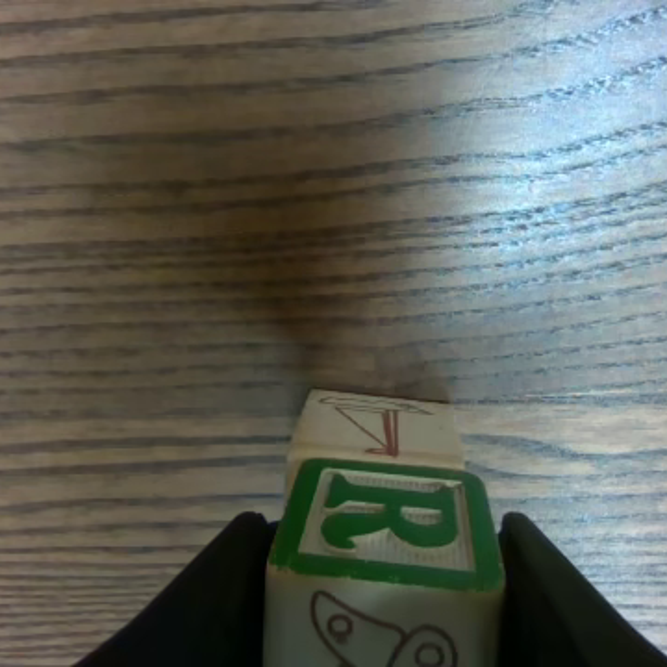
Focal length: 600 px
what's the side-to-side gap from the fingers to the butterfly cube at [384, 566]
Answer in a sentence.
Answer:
I'd say 0.003 m right.
